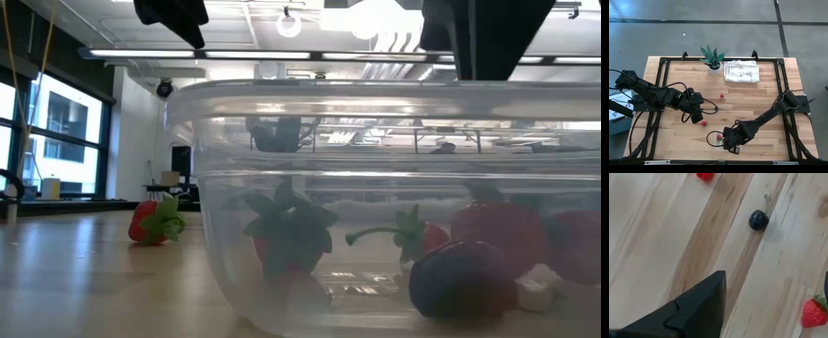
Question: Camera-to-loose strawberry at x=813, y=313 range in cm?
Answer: 25.9

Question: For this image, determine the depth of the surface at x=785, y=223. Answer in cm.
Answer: 30.8

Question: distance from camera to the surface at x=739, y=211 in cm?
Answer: 32.0

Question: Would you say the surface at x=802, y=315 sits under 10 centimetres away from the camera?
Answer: no

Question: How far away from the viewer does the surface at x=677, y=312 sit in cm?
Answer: 7.0

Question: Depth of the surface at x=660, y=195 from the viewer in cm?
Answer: 34.1

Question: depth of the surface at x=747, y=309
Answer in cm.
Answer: 29.9

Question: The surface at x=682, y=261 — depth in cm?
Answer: 32.1

